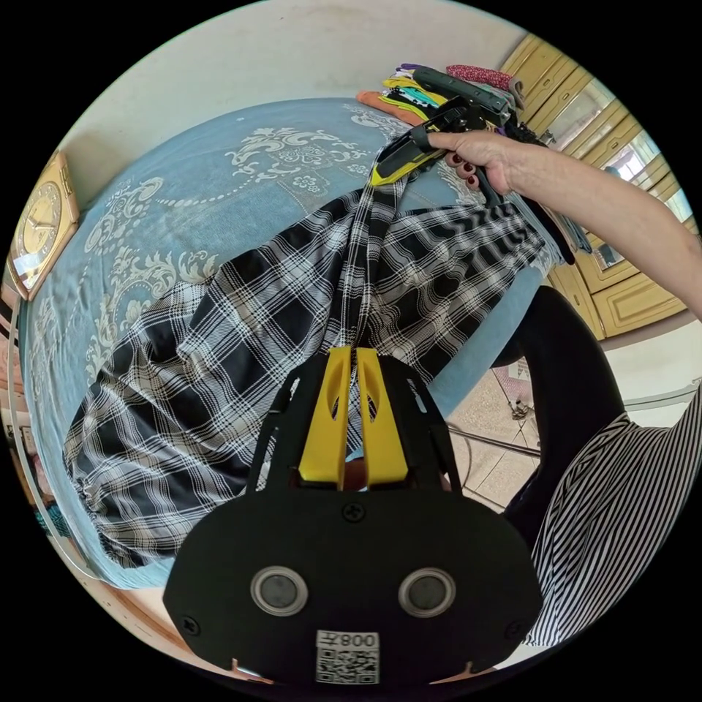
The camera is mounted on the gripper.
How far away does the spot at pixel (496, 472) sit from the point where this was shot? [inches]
41.6 inches
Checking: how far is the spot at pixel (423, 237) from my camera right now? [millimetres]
328 millimetres
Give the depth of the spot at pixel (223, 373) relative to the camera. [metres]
0.224 metres
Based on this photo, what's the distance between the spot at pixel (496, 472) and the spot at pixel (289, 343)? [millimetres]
1536 millimetres
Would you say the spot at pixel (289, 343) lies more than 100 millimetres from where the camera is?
yes
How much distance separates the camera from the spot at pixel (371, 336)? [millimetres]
269 millimetres
